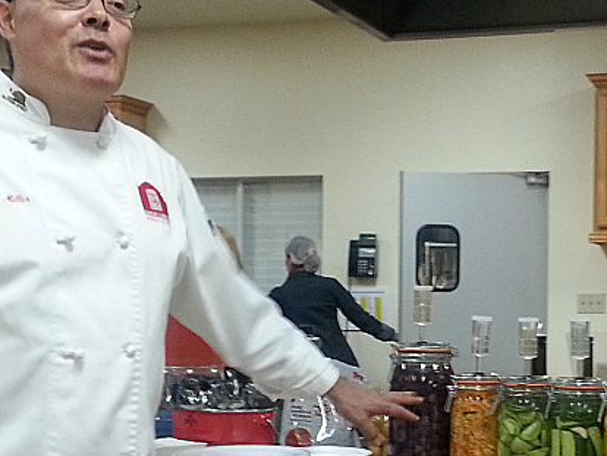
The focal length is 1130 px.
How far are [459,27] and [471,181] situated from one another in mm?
3910

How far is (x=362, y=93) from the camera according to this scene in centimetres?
608

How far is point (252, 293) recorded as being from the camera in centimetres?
186

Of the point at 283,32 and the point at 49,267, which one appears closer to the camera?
the point at 49,267

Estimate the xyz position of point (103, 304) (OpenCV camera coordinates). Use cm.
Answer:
(-27, 10, 154)

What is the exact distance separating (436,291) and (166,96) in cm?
192

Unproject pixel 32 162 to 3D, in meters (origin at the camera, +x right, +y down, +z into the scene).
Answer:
(-0.38, -0.09, 1.57)

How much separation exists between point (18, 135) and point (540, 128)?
4.48 metres

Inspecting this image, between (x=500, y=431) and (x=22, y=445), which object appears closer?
(x=22, y=445)

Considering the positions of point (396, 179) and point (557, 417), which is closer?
point (557, 417)

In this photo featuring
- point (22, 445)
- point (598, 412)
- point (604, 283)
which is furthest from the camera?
point (604, 283)

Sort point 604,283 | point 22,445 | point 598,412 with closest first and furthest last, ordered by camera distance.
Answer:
1. point 22,445
2. point 598,412
3. point 604,283

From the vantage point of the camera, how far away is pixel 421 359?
2.14m

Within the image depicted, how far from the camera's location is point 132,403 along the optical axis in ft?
5.15

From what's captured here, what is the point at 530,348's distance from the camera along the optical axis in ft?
7.01

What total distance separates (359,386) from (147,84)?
4763 millimetres

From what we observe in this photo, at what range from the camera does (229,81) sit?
6.32 m

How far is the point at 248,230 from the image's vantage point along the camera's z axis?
248 inches

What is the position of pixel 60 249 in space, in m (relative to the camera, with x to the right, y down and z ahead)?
(-0.32, 0.03, 1.50)

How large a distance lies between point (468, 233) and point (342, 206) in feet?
2.35

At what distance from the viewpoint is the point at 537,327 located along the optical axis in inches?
86.1

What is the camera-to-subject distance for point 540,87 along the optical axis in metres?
5.76

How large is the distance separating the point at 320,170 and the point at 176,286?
435 cm
